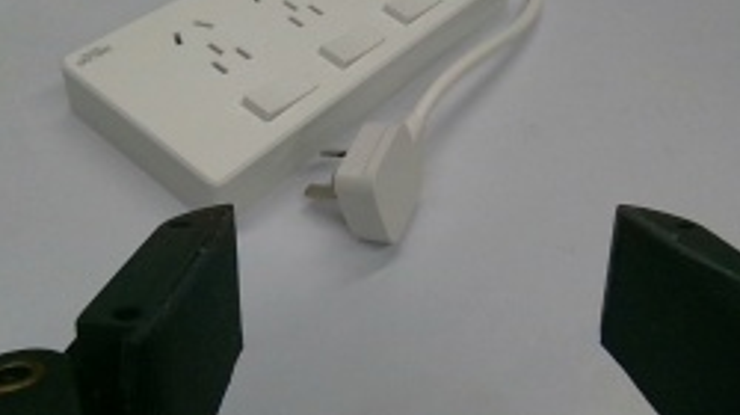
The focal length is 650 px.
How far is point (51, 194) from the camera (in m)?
0.24
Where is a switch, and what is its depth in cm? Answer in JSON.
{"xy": [359, 42], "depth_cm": 27.1}
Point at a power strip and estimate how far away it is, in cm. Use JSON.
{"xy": [223, 84], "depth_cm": 24.7}
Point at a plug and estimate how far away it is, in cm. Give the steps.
Position in the image: (377, 182)
Endpoints: (346, 228), (401, 126)
Size in pixels = sqrt((401 - 346)^2 + (228 - 126)^2) = 116 px
Physical size: about 4.2 cm
Distance from the camera = focal length * physical size / size in pixels = 650 * 4.2 / 116 = 23.5 cm
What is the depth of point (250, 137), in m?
0.23
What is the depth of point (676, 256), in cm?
8.9
